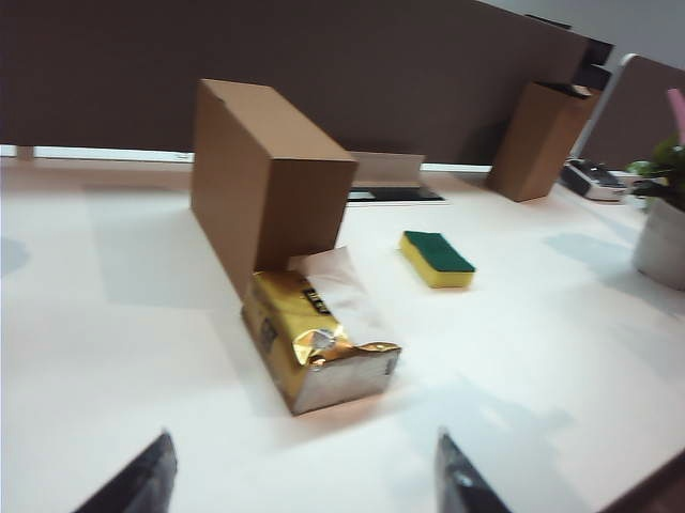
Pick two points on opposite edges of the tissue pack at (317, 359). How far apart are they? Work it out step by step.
Real size ≈ 14.8 cm
Edge pixels: (244, 305), (366, 395)
Size in pixels = √((366 - 244)² + (395 - 305)²) = 152 px
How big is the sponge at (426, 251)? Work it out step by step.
Real size ≈ 11.8 cm
Edge pixels: (405, 231), (462, 286)
Size in pixels = √((462 - 405)² + (286 - 231)²) = 79 px
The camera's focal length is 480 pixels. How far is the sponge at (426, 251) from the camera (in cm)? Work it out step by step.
Depth = focal length × real size / size in pixels = 480 × 11.8 / 79 = 71.7 cm
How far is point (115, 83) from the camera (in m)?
0.660
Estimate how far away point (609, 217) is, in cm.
117.5
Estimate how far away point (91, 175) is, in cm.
67.6
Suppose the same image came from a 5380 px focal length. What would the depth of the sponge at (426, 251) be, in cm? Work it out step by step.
Depth = focal length × real size / size in pixels = 5380 × 11.8 / 79 = 803.6 cm
